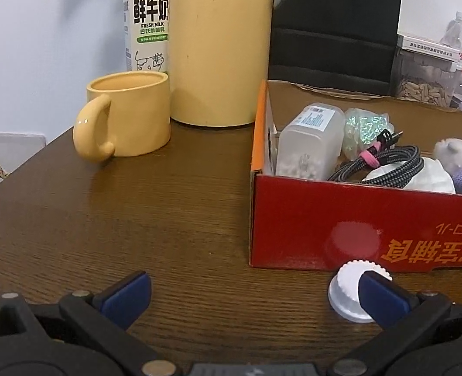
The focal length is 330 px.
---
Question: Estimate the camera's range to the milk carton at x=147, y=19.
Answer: Around 0.445 meters.

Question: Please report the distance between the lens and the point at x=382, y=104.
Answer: 0.356 meters, roughly.

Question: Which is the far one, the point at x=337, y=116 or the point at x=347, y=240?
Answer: Farther: the point at x=337, y=116

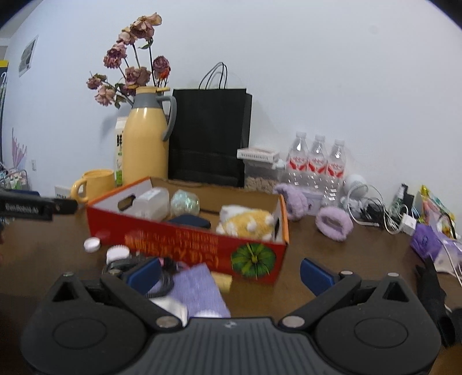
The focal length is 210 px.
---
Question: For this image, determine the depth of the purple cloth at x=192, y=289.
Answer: About 0.245 meters.

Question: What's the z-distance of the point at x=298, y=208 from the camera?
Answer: It's 0.499 meters away.

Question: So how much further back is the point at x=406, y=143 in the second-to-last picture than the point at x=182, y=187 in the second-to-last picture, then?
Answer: Roughly 0.082 meters farther from the camera.

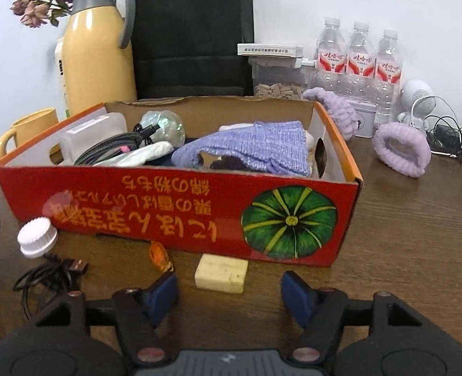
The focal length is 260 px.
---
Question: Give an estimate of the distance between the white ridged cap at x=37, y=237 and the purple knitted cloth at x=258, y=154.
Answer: approx 0.193 meters

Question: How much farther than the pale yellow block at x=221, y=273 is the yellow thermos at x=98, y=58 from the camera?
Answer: by 0.216 meters

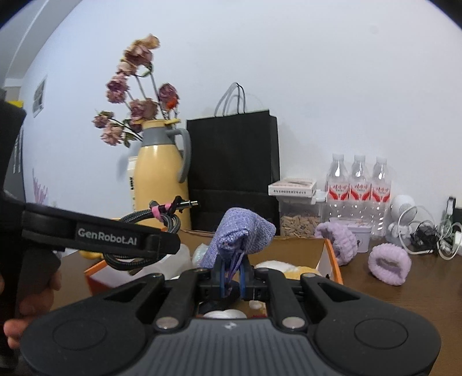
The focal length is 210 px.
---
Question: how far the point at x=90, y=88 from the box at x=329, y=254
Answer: Estimated: 1.274 meters.

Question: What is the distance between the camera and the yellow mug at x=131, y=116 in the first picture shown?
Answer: The yellow mug at x=131, y=116 in the first picture shown sits about 0.324 meters away.

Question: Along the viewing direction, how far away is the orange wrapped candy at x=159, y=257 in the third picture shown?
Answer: Looks like 0.171 meters.

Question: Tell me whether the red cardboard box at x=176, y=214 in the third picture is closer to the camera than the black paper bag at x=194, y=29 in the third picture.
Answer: yep

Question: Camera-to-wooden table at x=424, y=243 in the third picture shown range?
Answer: It's about 0.193 meters away.

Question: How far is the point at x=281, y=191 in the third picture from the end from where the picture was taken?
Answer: The depth is 0.525 meters.

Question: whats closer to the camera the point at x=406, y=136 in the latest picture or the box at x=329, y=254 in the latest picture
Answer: The box at x=329, y=254 in the latest picture is closer to the camera.

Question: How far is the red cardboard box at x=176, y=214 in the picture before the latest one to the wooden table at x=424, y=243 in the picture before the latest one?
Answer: I'd say 0.220 meters.

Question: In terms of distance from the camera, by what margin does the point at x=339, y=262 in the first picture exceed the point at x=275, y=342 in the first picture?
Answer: The point at x=339, y=262 in the first picture sits 0.036 meters further back.

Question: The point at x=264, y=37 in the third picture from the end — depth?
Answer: It's 0.553 meters away.

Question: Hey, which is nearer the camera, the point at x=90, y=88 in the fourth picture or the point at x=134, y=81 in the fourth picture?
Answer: The point at x=134, y=81 in the fourth picture, it seems.

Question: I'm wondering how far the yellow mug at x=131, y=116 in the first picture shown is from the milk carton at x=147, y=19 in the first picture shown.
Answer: About 0.222 meters.

